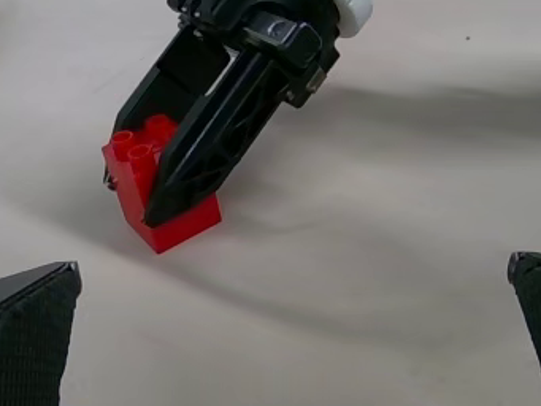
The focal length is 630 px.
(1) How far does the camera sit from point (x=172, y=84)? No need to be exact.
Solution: 253 millimetres
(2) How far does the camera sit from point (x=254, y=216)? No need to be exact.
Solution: 248 millimetres
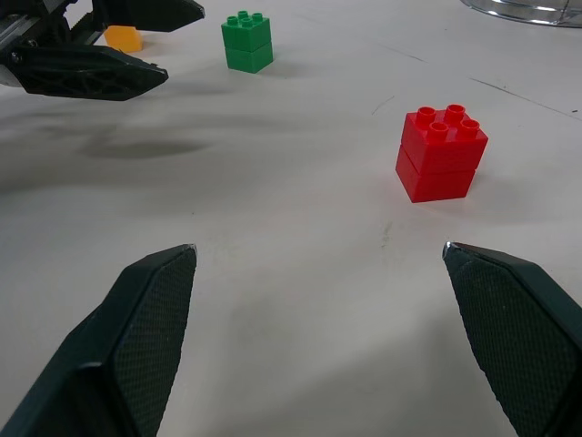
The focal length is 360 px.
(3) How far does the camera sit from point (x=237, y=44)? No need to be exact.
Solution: 305 millimetres
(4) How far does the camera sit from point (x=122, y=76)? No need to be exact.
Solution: 180 millimetres
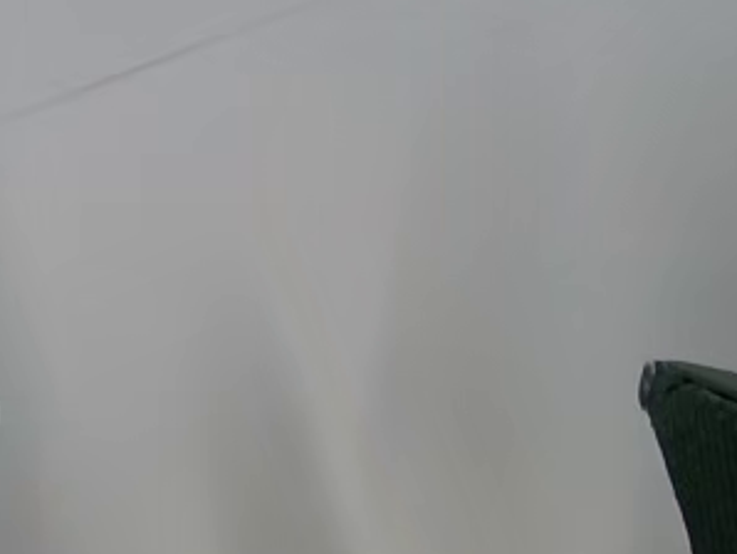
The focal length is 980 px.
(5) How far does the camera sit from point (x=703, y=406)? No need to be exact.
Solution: 93 millimetres
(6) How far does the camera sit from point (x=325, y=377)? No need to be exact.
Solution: 208 millimetres
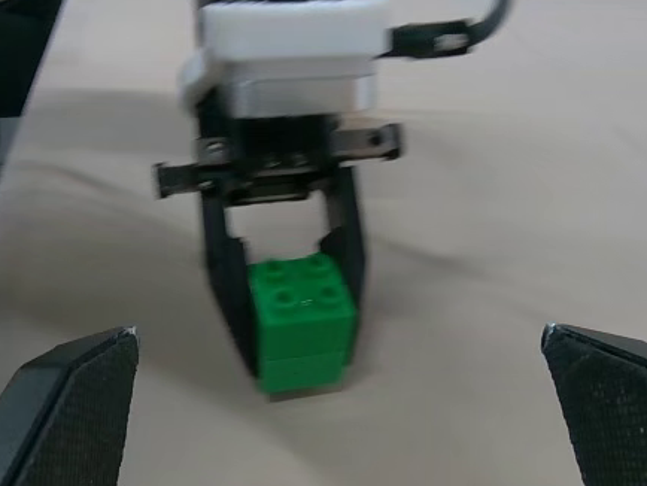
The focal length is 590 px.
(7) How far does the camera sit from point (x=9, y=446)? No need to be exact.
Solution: 60 millimetres
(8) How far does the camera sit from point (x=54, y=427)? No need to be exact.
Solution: 65 millimetres
